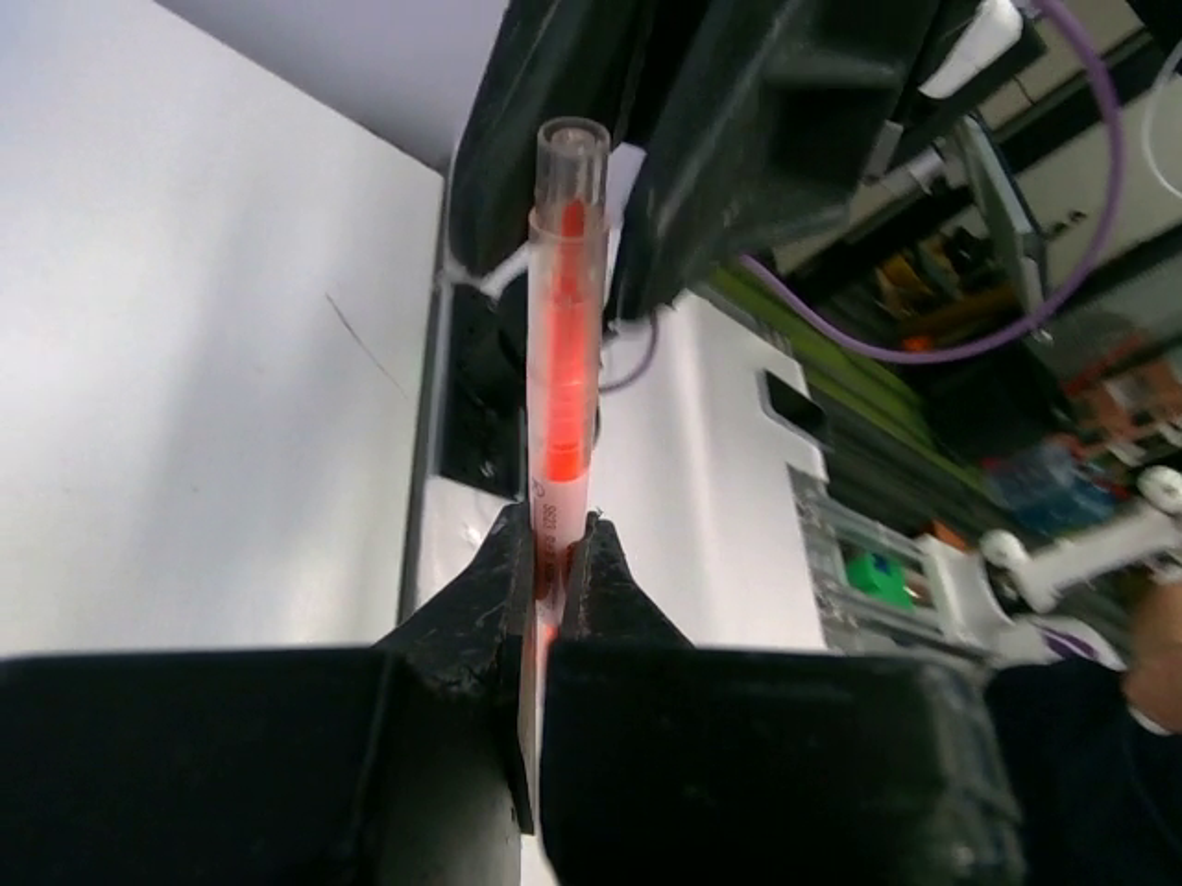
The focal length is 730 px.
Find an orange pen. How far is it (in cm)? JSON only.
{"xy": [567, 220], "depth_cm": 9.4}
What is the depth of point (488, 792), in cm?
6.3
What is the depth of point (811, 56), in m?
0.12
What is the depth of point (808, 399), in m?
1.04
